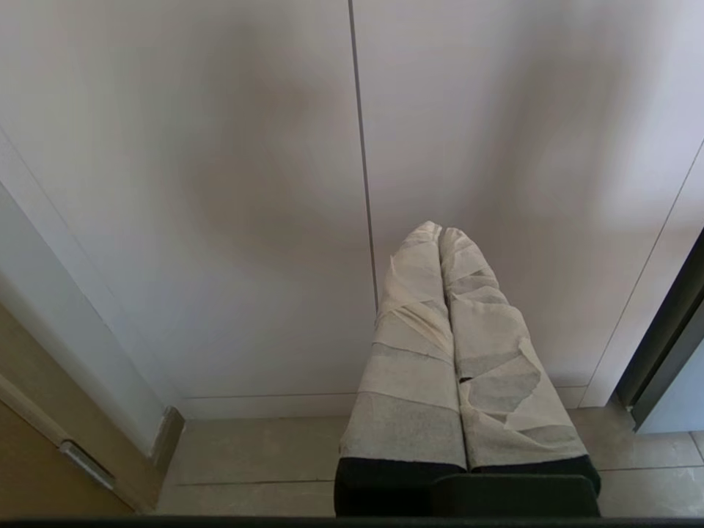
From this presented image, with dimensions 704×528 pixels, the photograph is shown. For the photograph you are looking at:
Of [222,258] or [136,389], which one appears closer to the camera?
[222,258]

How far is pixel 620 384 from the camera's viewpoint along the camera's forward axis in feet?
3.503

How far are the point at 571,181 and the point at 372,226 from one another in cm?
29.2

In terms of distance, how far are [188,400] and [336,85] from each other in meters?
0.788

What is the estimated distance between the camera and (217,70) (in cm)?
56.4

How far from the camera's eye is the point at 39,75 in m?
0.572

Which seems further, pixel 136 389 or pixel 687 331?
pixel 136 389

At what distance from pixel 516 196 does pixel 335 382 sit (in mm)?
565

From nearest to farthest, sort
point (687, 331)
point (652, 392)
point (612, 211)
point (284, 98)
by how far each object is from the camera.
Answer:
point (284, 98) < point (612, 211) < point (687, 331) < point (652, 392)

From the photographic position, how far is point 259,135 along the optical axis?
2.036 ft

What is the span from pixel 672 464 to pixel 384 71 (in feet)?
3.373

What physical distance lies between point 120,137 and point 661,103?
0.674m

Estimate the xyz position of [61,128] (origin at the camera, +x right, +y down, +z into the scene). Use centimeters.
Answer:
(-35.2, -16.4, 61.8)

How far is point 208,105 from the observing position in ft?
1.947

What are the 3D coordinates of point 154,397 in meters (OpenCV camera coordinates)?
(-0.412, 0.279, 1.044)

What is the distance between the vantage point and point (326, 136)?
61.9cm

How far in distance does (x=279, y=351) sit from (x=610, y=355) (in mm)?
672

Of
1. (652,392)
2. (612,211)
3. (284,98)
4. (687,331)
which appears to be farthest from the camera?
(652,392)

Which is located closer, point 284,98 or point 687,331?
point 284,98

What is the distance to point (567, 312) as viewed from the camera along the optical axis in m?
0.853

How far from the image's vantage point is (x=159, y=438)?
1.042m

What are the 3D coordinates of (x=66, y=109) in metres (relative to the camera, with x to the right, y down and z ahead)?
(-0.336, -0.182, 0.601)

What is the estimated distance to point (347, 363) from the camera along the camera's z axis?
97.5 cm
